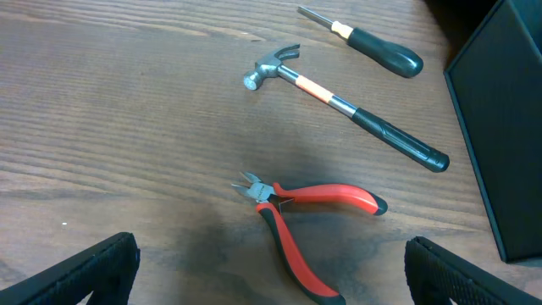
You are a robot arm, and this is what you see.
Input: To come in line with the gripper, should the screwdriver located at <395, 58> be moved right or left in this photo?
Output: Left.
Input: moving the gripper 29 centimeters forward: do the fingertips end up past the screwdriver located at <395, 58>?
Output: Yes.
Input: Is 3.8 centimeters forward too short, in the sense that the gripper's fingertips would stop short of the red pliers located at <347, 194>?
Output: Yes.
